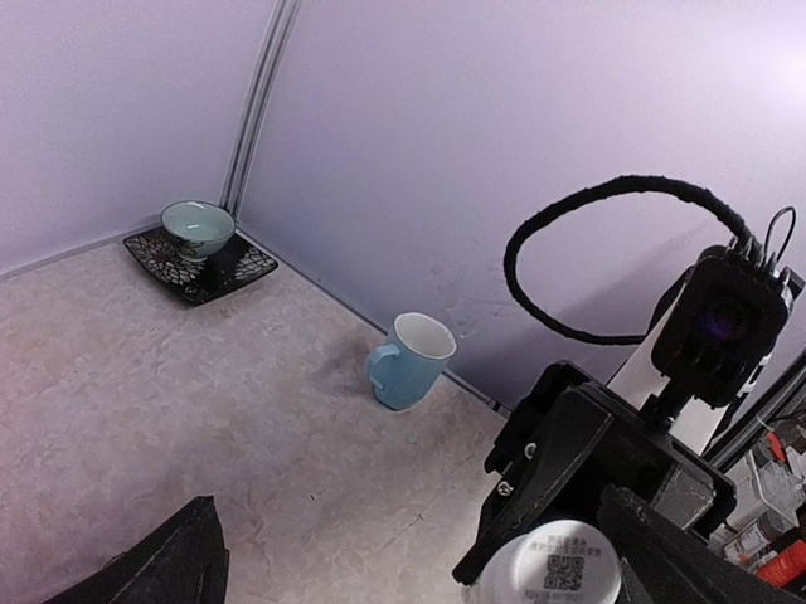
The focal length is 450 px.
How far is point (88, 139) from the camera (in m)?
0.499
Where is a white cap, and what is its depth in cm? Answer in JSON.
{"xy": [567, 560], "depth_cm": 7.8}
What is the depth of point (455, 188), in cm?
65.8
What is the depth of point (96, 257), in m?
0.562
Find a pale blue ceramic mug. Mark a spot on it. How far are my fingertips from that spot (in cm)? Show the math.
Where the fingertips would meet: pixel (409, 522), depth ≈ 9.4 cm
Pale blue ceramic mug: pixel (407, 364), depth ≈ 51.7 cm
Ahead = object depth - fingertip depth = 51.7 - 9.4 = 42.3 cm
Right of the fingertips ≈ 0.2 cm
Down from the fingertips ≈ 2.1 cm
Total distance = sqrt(ahead^2 + right^2 + down^2) = sqrt(42.3^2 + 0.2^2 + 2.1^2) = 42.4 cm
